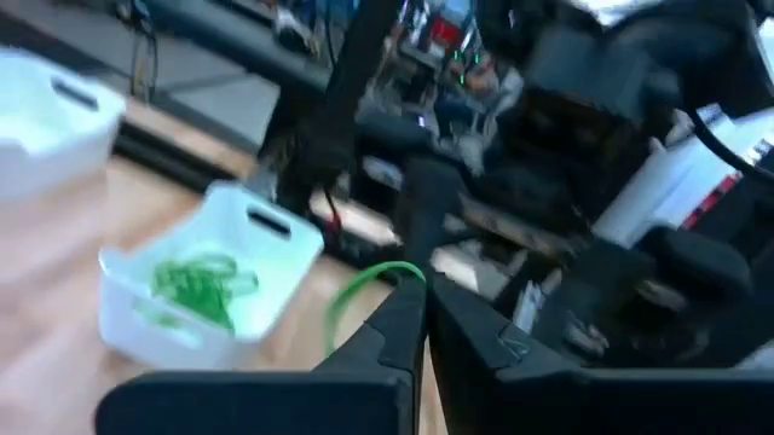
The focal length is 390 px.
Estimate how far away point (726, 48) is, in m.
0.175
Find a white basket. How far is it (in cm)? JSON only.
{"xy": [226, 228], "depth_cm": 45.4}
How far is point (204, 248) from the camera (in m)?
0.439
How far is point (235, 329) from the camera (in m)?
0.385
